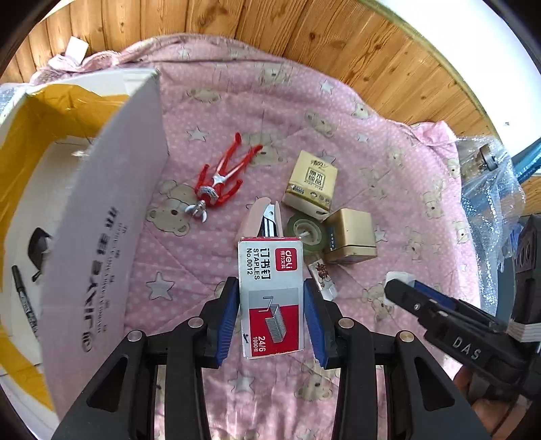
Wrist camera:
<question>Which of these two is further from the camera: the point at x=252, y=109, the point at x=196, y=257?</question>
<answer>That would be the point at x=252, y=109.</answer>
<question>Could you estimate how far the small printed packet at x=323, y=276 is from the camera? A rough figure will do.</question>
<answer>Close to 22 centimetres.</answer>
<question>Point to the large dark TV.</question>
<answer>I don't see the large dark TV anywhere in the frame.</answer>
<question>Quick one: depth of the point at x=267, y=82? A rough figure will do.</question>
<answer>27 centimetres, roughly.</answer>
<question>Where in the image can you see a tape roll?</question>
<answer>x=306, y=232</answer>
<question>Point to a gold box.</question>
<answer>x=352, y=235</answer>
